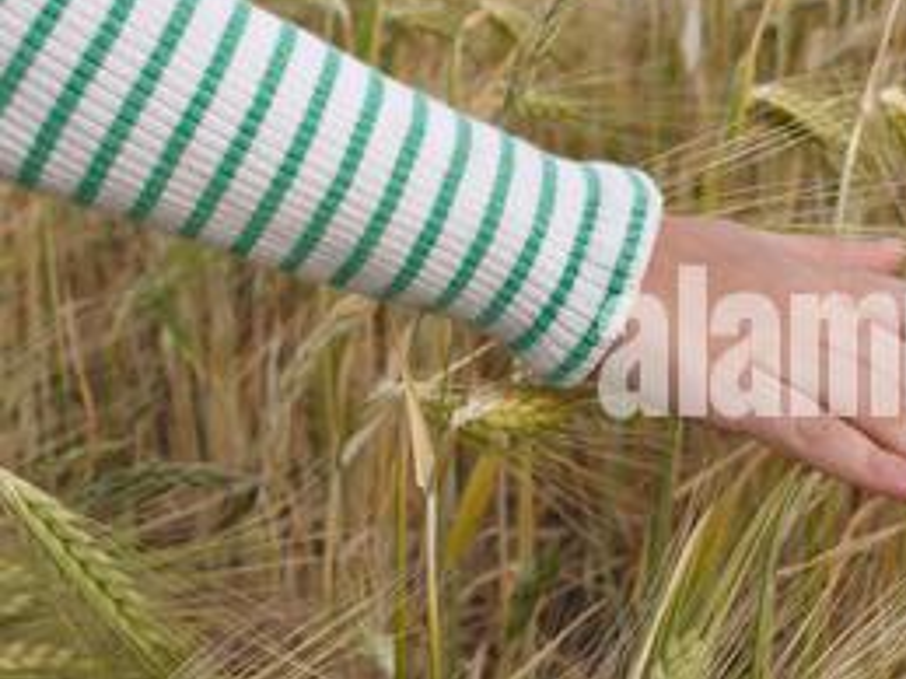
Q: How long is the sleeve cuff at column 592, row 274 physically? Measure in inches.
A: It comes to about 3.3 inches.
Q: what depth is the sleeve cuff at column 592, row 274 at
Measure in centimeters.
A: Roughly 122.0 centimeters from the viewpoint.
